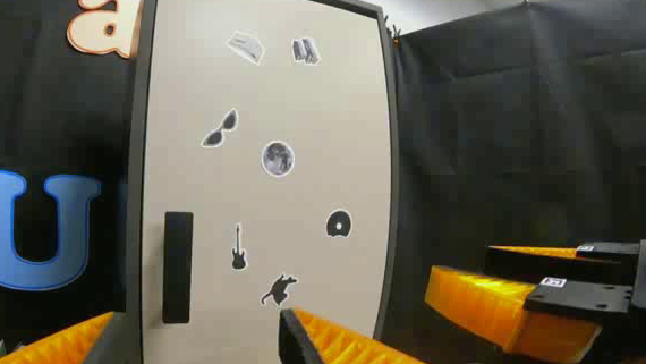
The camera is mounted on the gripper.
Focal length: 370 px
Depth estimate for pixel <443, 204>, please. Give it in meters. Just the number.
1.213
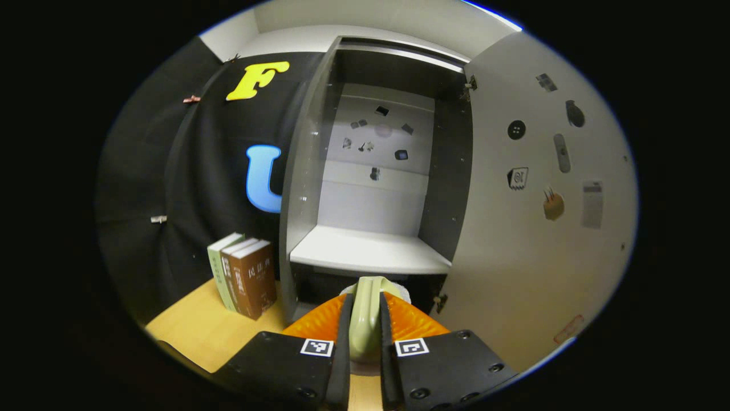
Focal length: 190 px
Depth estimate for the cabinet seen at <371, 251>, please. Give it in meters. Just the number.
0.419
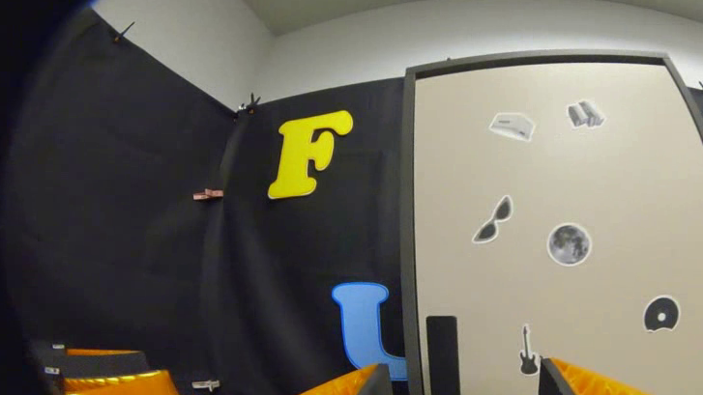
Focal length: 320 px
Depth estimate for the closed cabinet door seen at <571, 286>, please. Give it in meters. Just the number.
0.223
